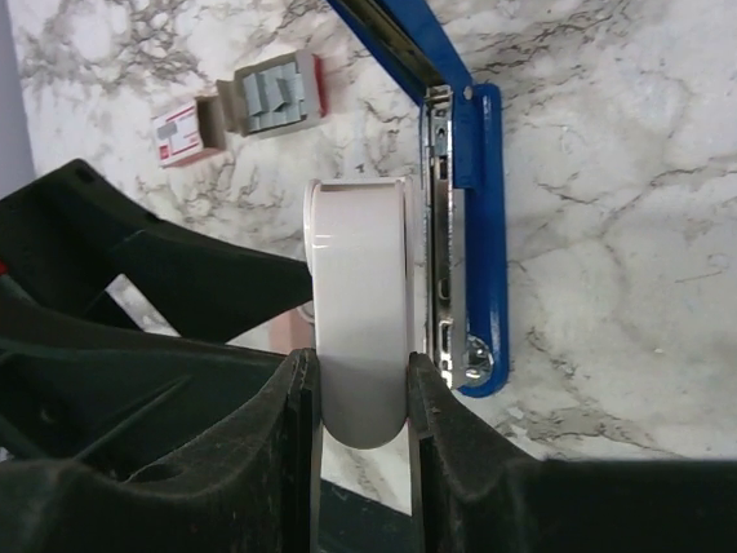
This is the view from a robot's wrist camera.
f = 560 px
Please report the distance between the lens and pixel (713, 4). 19.8 centimetres
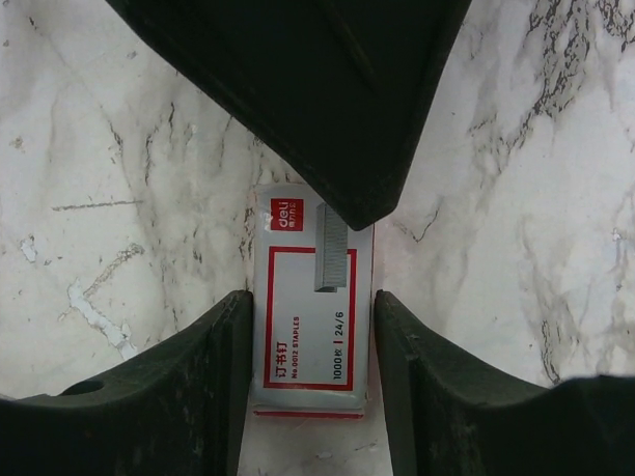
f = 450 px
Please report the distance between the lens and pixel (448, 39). 8.3 centimetres
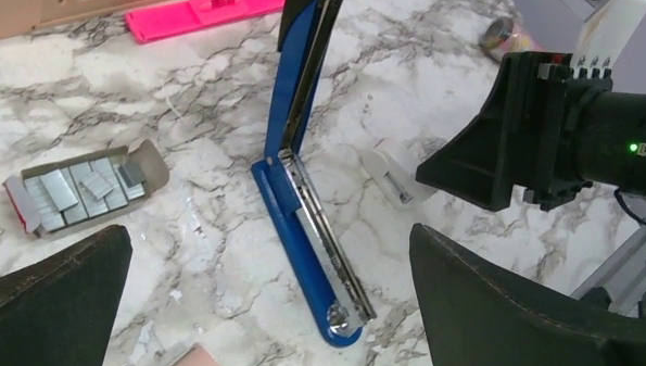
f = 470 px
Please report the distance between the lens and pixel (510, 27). 58.4 centimetres
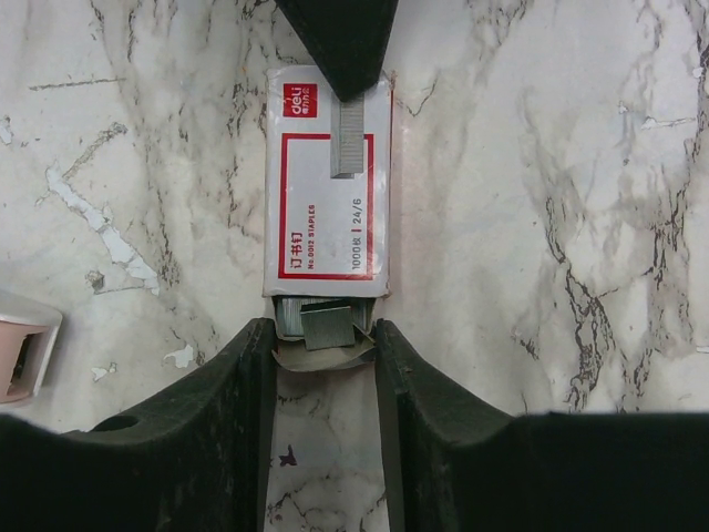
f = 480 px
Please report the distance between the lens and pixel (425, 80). 15.7 centimetres
